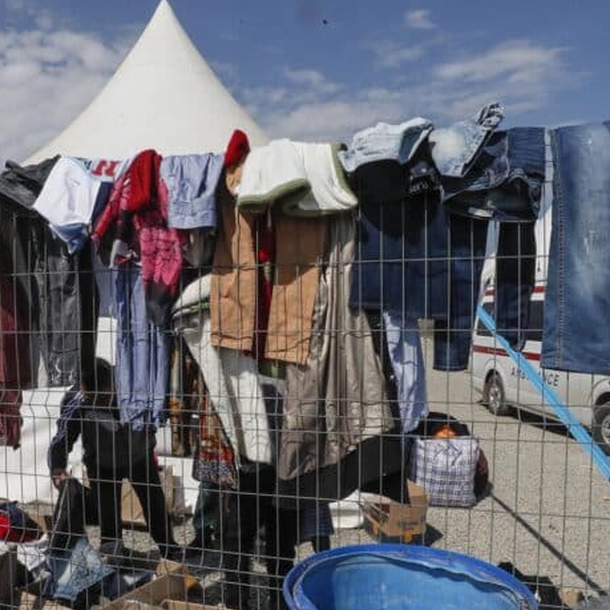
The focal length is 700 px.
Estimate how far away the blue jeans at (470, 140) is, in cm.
244.0
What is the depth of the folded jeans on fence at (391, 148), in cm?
249.4
